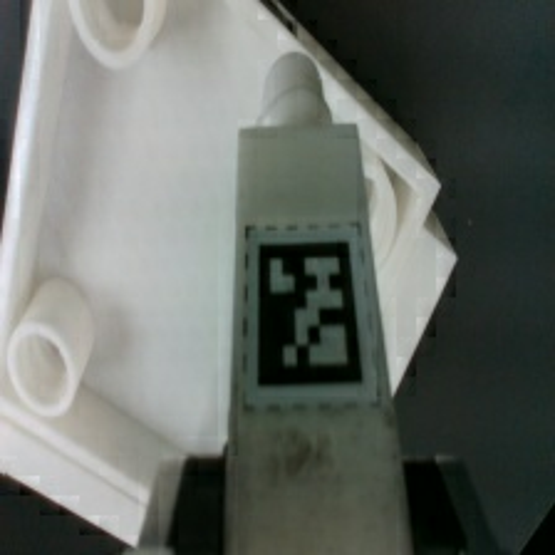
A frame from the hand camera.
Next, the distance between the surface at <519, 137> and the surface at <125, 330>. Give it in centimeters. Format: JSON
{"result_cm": 21.4}

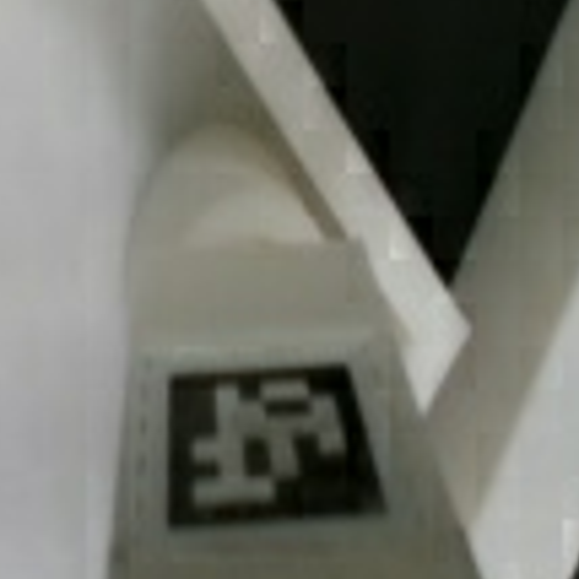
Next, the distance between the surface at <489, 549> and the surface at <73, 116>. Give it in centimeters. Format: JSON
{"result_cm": 8.1}

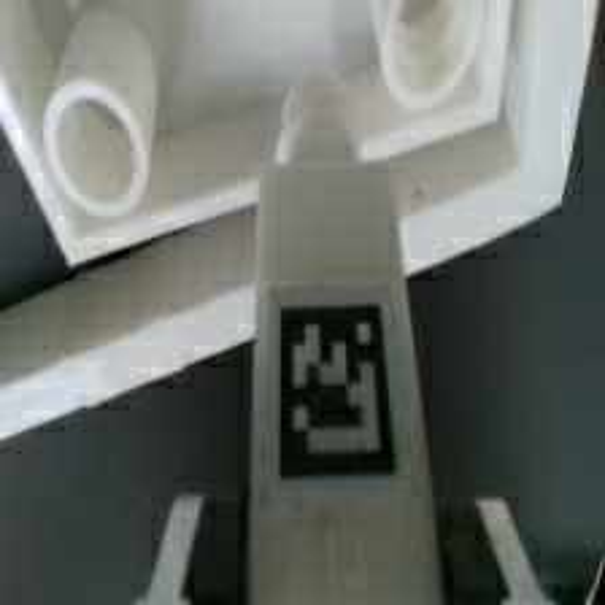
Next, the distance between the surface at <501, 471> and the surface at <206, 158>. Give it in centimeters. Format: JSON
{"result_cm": 28.4}

